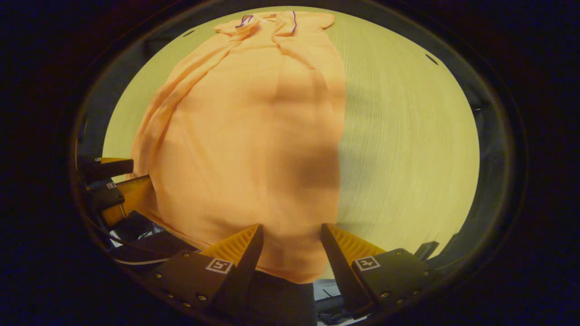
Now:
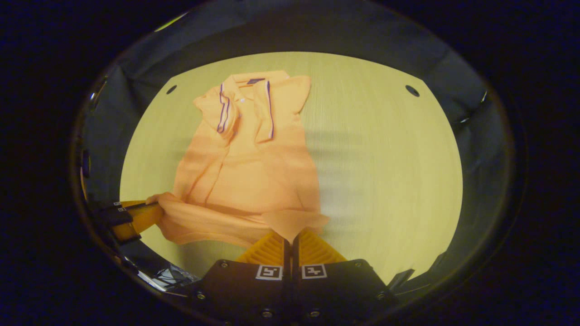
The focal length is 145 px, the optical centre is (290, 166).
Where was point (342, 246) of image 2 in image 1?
[379, 158]
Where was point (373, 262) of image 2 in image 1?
[412, 201]
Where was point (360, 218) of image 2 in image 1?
[398, 122]
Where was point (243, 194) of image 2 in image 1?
[245, 70]
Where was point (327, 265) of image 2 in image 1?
on the gripper
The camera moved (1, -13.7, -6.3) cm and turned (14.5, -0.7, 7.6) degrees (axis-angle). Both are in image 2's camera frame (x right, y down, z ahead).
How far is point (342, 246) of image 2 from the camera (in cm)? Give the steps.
In image 1: (379, 158)
Lens distortion: too large to triangulate
Depth ≈ 19.2 cm
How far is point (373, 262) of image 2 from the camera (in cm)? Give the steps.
In image 1: (412, 201)
Lens distortion: too large to triangulate
Depth ≈ 17.4 cm
